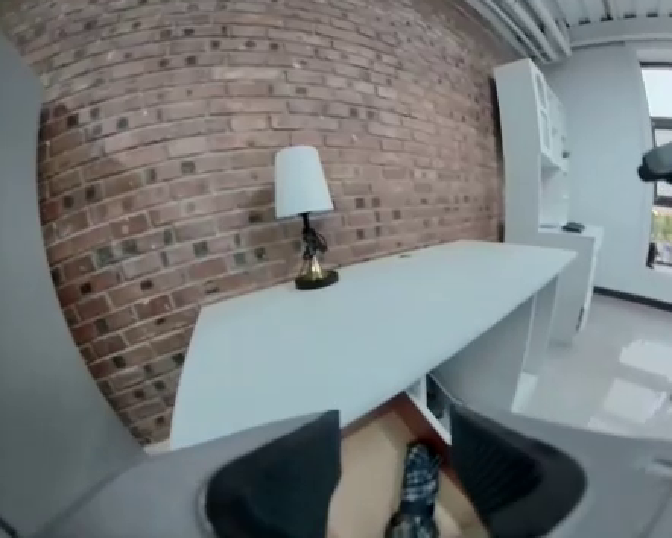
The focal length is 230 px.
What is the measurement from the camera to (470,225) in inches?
46.61

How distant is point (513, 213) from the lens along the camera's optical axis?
118.8 cm

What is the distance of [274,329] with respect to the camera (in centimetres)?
44.2

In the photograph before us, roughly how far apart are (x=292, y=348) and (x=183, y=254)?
1.576ft

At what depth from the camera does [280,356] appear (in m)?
0.343

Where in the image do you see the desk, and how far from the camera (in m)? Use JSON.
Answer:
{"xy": [362, 321], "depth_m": 0.408}

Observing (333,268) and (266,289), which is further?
(333,268)

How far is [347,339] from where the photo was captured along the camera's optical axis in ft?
1.173

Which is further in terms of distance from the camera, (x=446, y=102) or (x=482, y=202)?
(x=482, y=202)

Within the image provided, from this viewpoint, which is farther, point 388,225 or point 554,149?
point 554,149

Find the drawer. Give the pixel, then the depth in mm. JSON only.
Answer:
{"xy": [356, 506], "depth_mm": 262}

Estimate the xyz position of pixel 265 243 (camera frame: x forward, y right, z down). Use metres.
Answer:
(0.723, -0.220, -0.079)

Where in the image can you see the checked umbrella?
[414, 512]

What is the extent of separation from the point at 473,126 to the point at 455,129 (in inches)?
7.94

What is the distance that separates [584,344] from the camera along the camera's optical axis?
89.6cm

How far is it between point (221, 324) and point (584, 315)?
1.895 m

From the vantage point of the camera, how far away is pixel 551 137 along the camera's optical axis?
102.9 centimetres

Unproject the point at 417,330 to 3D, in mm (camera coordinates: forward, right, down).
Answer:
(338, 128, 98)

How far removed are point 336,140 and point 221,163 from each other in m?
0.385

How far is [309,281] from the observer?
638 millimetres
